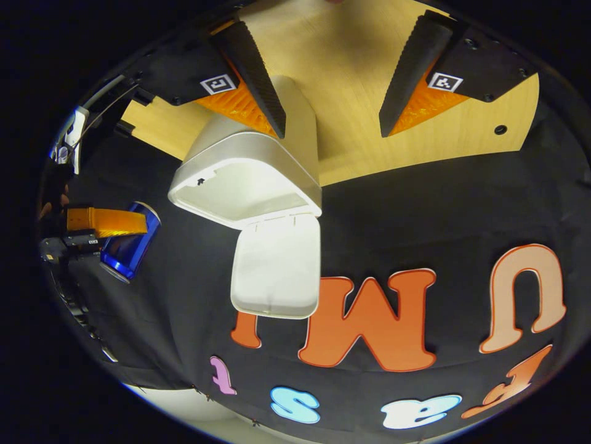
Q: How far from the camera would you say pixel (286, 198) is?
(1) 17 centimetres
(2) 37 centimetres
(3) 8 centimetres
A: 2
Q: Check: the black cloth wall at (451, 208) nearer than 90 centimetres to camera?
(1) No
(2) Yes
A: 2
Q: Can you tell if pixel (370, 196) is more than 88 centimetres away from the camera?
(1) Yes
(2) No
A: 2
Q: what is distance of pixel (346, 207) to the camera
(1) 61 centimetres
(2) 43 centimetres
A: 1
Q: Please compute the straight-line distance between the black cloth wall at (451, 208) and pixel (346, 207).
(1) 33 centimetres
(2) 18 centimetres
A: 1
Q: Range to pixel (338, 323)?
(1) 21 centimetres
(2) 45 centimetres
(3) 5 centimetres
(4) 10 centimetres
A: 2
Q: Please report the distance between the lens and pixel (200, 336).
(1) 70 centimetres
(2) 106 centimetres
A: 1
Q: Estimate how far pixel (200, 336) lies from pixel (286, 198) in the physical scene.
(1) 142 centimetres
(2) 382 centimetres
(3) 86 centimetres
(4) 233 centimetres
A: 3
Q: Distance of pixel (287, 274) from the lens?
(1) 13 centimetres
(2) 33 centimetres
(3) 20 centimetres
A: 2
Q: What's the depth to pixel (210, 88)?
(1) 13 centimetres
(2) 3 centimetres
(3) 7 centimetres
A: 3
